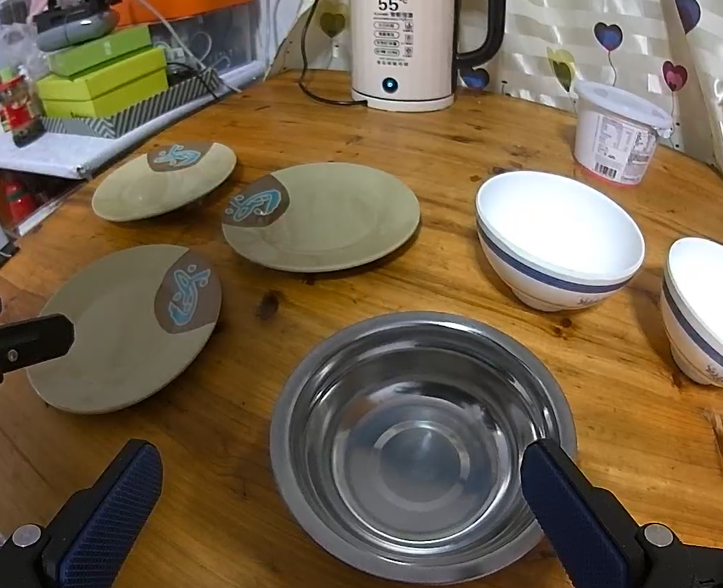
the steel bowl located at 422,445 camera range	20.2 centimeters.
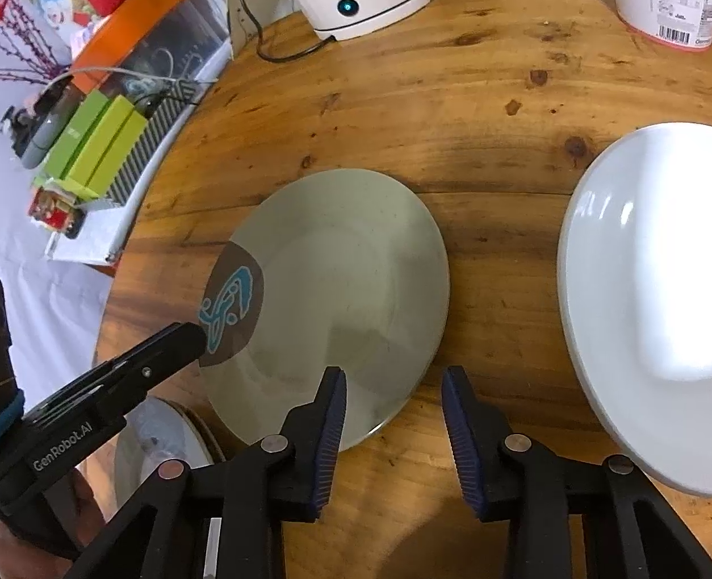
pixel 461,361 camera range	13.9 centimeters.
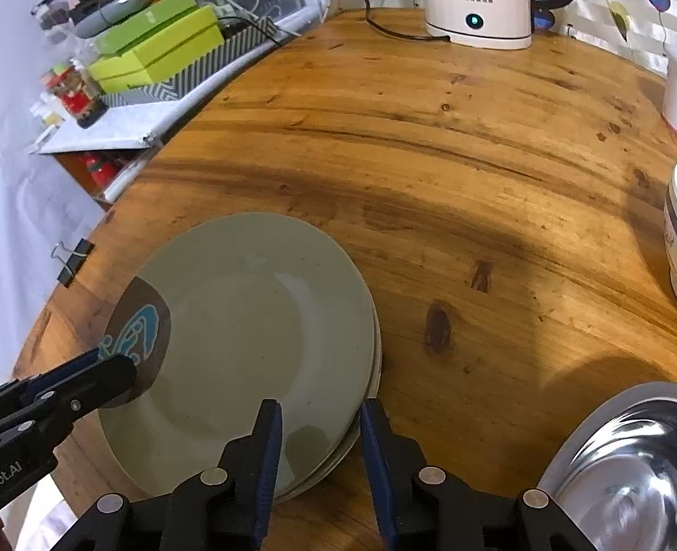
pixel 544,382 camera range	13.8 centimeters.
